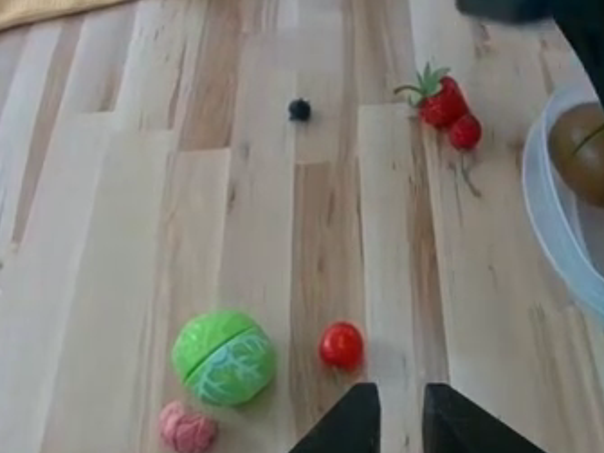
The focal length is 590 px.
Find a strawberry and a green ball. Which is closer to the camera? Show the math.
Strawberry: at (435, 96), depth: about 37.6 cm
Green ball: at (222, 349), depth: about 28.0 cm
Depths: 28.0 < 37.6
Closer: green ball
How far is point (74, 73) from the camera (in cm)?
43.5
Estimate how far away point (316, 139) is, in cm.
38.7
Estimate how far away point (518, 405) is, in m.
0.30
